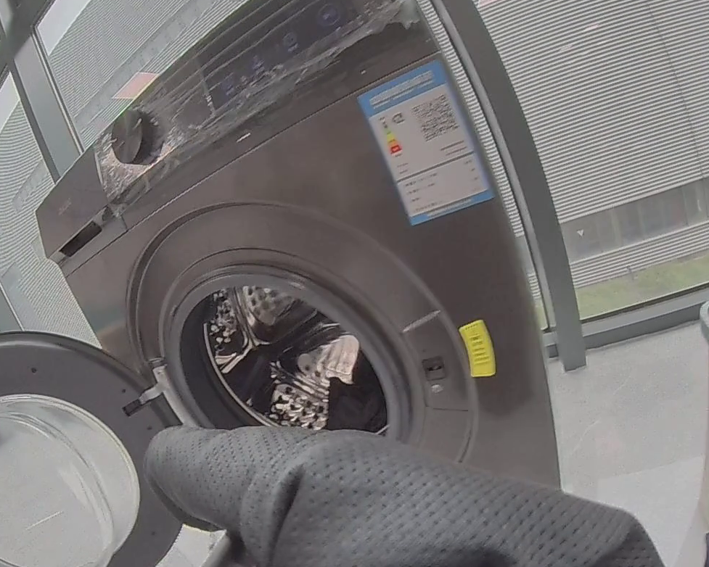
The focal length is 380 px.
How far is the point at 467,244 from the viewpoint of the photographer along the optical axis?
0.975 ft

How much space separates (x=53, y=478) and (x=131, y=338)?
0.233 metres

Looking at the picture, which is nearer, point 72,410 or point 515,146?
point 72,410

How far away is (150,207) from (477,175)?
32.6 centimetres

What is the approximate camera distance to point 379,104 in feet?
0.902

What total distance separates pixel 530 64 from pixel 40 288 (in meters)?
2.509

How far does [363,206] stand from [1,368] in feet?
1.624

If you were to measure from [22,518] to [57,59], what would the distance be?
1775 mm

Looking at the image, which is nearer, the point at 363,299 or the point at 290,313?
the point at 363,299

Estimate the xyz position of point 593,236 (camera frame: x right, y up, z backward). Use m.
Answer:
(0.665, 0.133, -0.978)

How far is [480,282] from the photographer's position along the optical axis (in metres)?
0.305

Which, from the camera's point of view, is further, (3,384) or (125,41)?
(125,41)

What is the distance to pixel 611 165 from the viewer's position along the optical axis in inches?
35.60

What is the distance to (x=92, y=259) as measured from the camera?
43.3cm

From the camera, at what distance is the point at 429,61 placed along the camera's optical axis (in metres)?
0.255

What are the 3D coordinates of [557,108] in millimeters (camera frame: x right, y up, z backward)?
(535, 448, -892)

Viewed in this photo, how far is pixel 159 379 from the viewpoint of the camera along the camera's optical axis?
490 mm

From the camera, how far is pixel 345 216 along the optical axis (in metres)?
0.318

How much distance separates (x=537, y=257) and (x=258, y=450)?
96.1 centimetres

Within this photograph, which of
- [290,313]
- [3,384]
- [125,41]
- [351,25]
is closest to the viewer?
[351,25]

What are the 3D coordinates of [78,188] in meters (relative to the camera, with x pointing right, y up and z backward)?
(-0.345, 0.128, -0.392)

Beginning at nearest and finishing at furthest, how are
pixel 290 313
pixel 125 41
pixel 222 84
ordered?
pixel 222 84 < pixel 290 313 < pixel 125 41

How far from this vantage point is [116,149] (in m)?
0.339
